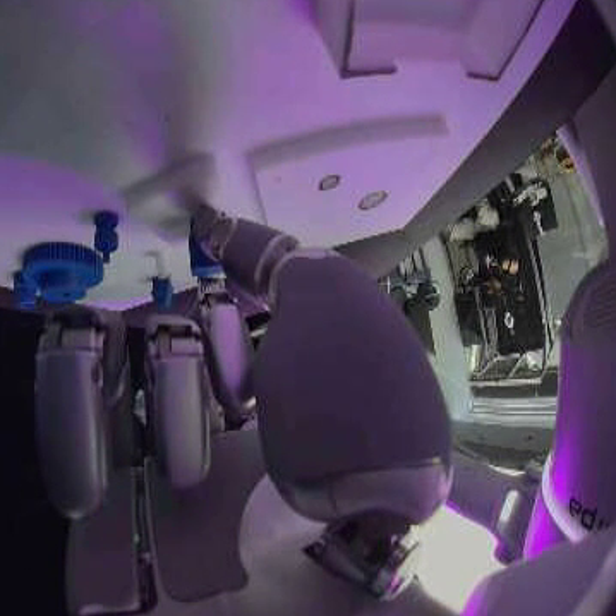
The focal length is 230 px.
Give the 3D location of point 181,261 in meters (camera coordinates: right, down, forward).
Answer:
(-0.109, -0.032, 0.178)

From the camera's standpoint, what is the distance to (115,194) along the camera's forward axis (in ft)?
0.271

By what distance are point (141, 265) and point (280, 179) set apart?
0.135m

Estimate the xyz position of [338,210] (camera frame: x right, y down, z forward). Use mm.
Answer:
(24, -57, 166)

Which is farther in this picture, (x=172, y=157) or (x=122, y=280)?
(x=122, y=280)

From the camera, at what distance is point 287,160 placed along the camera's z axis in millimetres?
102

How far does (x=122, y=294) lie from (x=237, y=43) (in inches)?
9.46

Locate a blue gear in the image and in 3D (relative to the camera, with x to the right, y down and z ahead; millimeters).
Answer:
[54,273], at (-166, -16, 91)

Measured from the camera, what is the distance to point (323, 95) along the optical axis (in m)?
0.081

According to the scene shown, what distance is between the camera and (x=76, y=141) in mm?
48

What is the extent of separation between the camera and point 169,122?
0.215 ft

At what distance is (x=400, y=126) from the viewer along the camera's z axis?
0.105 m

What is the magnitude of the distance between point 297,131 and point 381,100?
1.66 inches

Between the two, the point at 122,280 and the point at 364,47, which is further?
the point at 122,280

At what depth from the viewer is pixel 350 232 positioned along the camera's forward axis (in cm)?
22.3

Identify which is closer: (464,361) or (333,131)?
(333,131)

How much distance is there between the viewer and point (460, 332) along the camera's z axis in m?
2.492

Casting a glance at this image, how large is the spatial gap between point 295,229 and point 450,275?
2.785 metres
